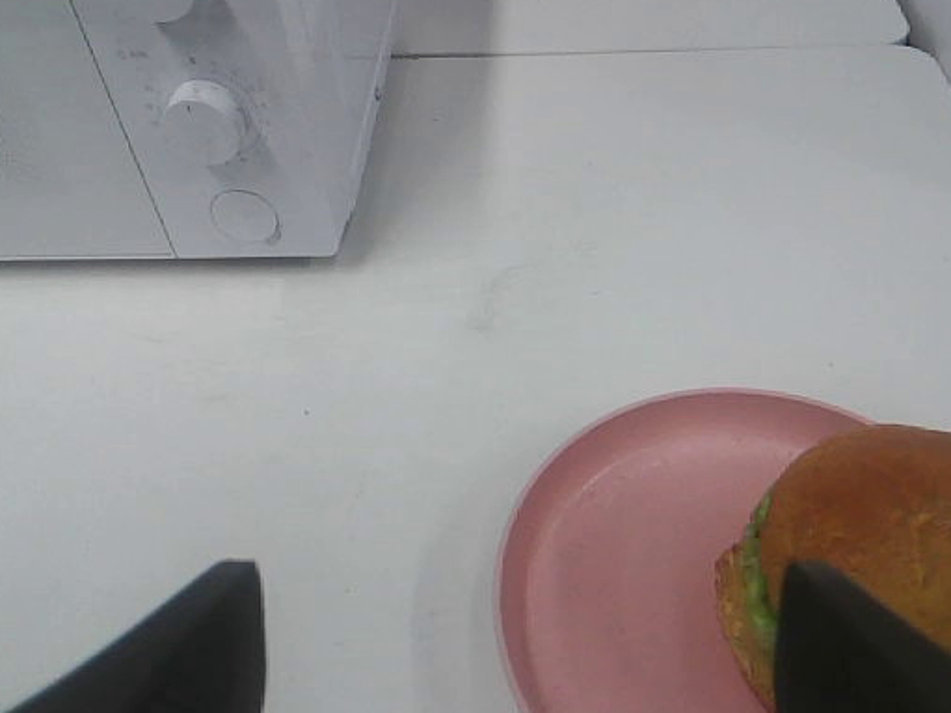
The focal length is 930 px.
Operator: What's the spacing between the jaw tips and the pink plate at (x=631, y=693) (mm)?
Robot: 261 mm.
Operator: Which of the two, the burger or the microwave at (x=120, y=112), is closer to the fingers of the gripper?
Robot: The burger.
